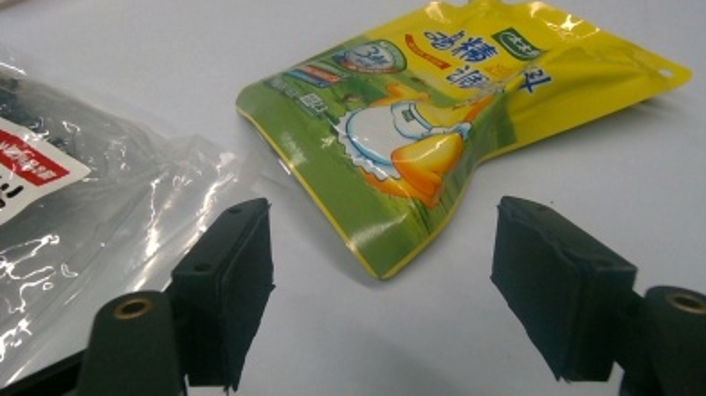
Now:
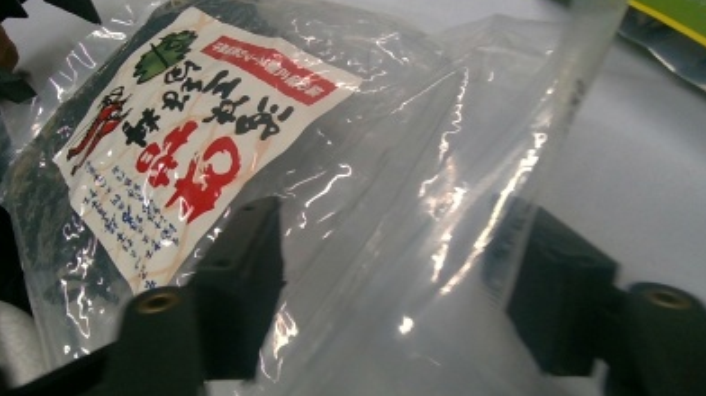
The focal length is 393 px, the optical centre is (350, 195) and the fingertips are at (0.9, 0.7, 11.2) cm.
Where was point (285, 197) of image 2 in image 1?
out of view
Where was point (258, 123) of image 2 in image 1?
out of view
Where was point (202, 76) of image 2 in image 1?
out of view
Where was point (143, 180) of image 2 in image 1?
out of view
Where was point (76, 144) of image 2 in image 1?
out of view
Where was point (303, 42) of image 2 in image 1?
[46, 134]
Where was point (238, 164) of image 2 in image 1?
out of view
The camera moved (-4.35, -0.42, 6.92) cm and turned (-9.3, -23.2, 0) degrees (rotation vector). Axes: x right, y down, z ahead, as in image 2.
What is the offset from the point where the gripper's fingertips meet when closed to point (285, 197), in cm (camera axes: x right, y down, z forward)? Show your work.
Match in image 1: out of view, so can't triangulate
Depth by eye ~ 12.2 cm
Right of the camera = (x - centre x) * depth / focal length = (285 - 350) * 12.2 / 393 = -2.0 cm
Down from the camera = (y - centre y) * depth / focal length = (197 - 195) * 12.2 / 393 = 0.1 cm
Offset = (right, down, depth) - fingertips = (-2.0, 0.1, 12.2) - (0.9, 0.7, 11.2) = (-2.9, -0.6, 1.0) cm
Would the fingertips close on that exact spot? maybe
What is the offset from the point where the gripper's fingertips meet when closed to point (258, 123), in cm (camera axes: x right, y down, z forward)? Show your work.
Match in image 1: out of view, so can't triangulate
Depth by eye ~ 13.2 cm
Right of the camera = (x - centre x) * depth / focal length = (258 - 350) * 13.2 / 393 = -3.1 cm
Down from the camera = (y - centre y) * depth / focal length = (123 - 195) * 13.2 / 393 = -2.4 cm
Offset = (right, down, depth) - fingertips = (-3.1, -2.4, 13.2) - (0.9, 0.7, 11.2) = (-4.0, -3.1, 2.0) cm
Would the fingertips close on that exact spot? no
